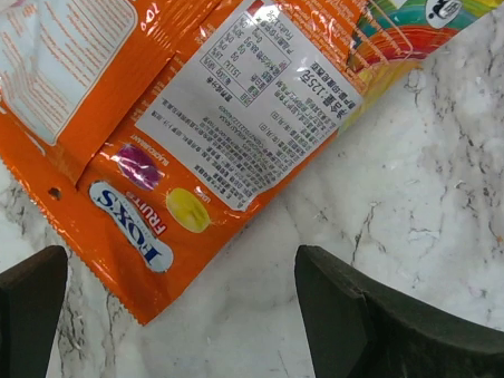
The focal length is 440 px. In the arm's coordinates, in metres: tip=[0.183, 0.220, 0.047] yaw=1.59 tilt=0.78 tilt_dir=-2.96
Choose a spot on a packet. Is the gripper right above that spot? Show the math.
Packet: pixel (149, 146)
Spot straight below the gripper: (187, 244)
Offset right in the image ≈ -0.011 m
Offset up in the image ≈ 0.036 m
Image right, in the arm's axes = (cos(yaw), sin(yaw)) = (cos(1.59), sin(1.59)) = (-0.019, 1.000)
Image up, in the arm's axes = (-sin(yaw), cos(yaw)) = (-1.000, -0.019)
Move = offset right × image right + offset up × image up = -0.011 × (-0.019, 1.000) + 0.036 × (-1.000, -0.019) = (-0.036, -0.012) m
Target = tip + move = (0.183, 0.220) + (-0.036, -0.012) = (0.147, 0.208) m
Distance to move = √((-0.036)² + (-0.012)²) = 0.038 m
Lined up (within 0.02 m)? 0.038 ≥ 0.02, so no
